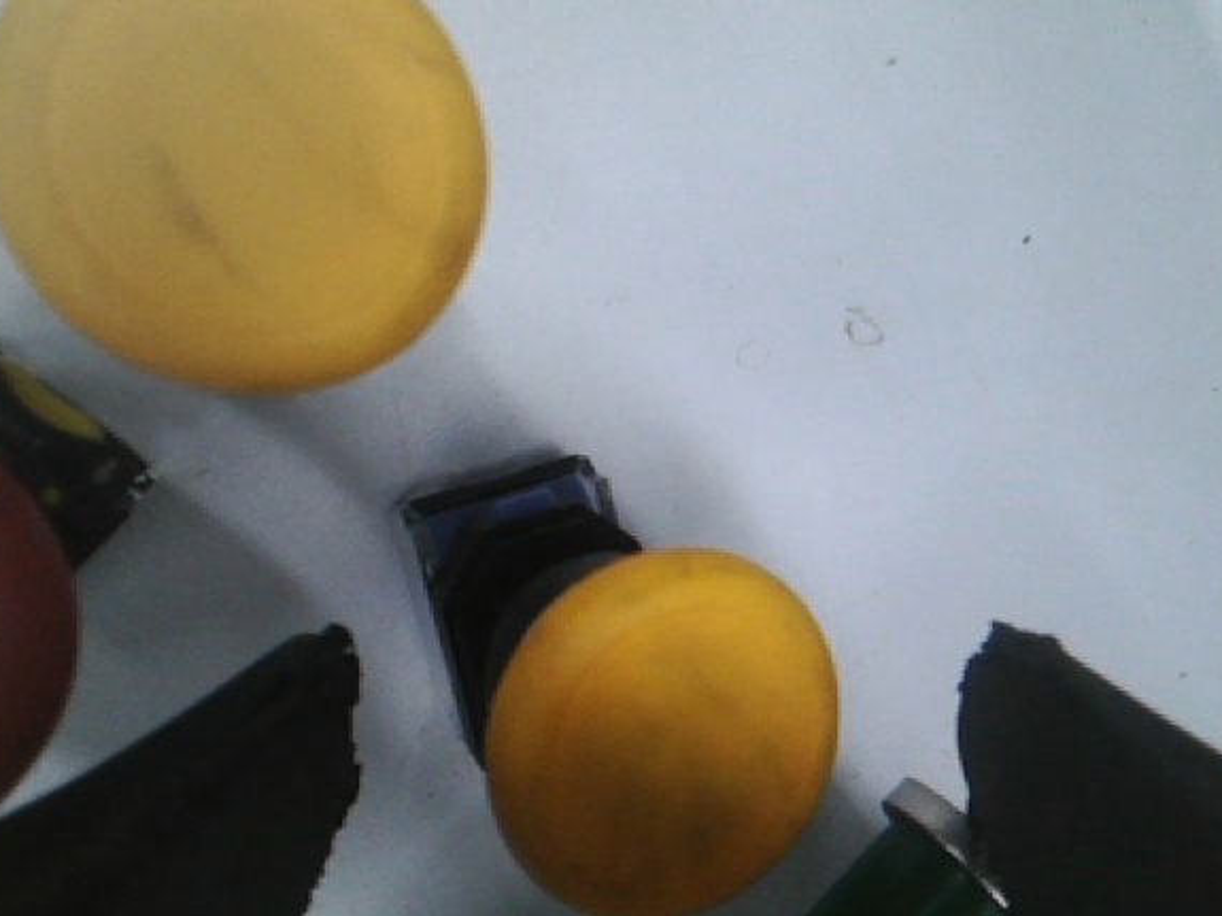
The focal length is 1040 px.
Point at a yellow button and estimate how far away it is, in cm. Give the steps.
Position in the image: (662, 732)
Endpoints: (487, 736), (836, 736)
Span in the image = 836 − 487 = 349 px
Physical span ≈ 3.7 cm
Depth = focal length × physical span ÷ span in the image = 1040 × 3.7 ÷ 349 = 11.0 cm
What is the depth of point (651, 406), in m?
0.182
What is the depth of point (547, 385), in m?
0.174
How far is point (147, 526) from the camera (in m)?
0.152
